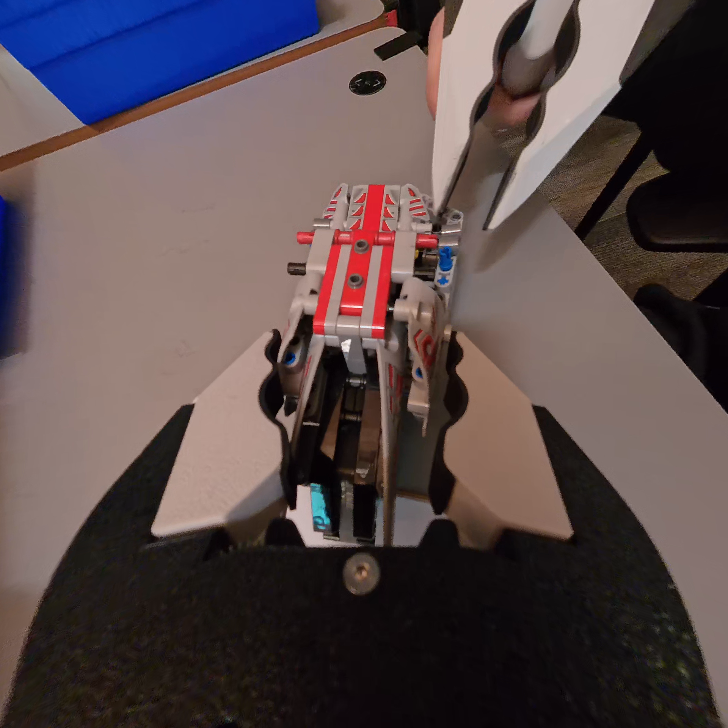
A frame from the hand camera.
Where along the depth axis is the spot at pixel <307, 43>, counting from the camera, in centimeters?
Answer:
Roughly 32.5cm.
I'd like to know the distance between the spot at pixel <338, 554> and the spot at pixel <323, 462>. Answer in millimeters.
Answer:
I'd say 60mm.
